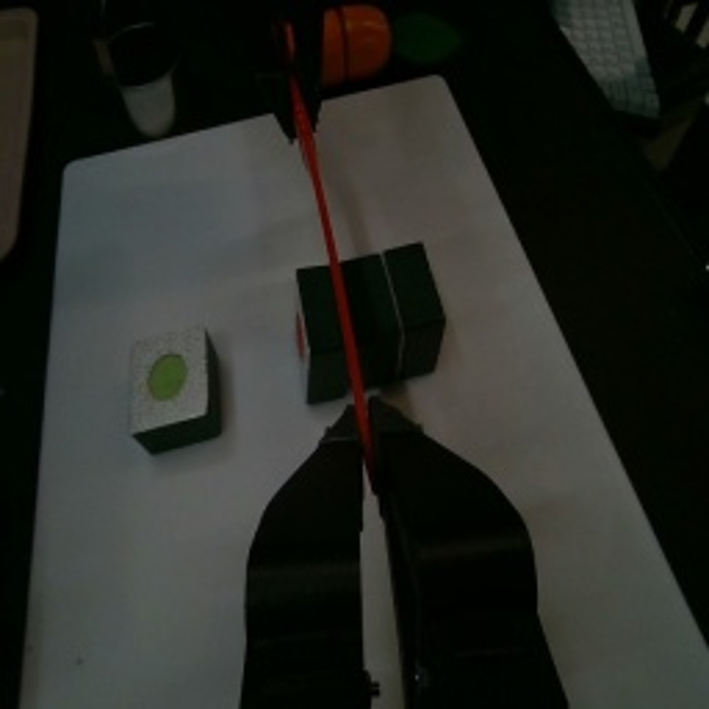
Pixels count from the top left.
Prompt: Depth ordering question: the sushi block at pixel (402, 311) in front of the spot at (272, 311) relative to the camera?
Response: yes

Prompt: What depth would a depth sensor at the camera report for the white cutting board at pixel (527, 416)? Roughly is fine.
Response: 21 centimeters

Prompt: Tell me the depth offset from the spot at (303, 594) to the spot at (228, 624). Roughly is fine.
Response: 11 centimeters

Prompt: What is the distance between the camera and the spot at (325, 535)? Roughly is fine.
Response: 8 centimeters

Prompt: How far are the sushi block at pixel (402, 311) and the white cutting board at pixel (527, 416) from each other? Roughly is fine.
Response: 8 centimeters

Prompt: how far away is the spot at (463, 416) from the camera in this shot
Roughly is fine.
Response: 21 centimeters

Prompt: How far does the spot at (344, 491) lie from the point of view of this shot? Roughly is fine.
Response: 9 centimeters

